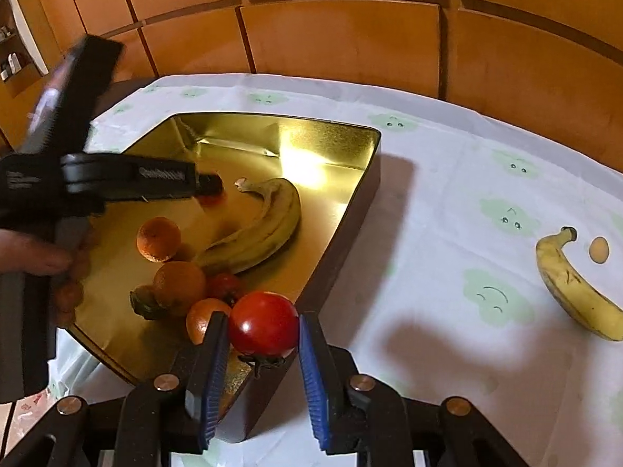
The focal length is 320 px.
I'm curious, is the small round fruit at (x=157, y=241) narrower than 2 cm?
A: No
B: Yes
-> A
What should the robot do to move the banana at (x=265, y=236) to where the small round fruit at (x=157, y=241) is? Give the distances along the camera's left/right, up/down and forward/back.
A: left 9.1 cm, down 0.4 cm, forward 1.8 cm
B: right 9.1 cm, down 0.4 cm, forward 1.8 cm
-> A
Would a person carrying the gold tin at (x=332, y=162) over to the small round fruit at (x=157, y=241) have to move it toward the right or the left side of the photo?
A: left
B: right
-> A
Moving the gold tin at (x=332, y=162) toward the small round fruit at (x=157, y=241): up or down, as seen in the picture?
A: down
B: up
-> A
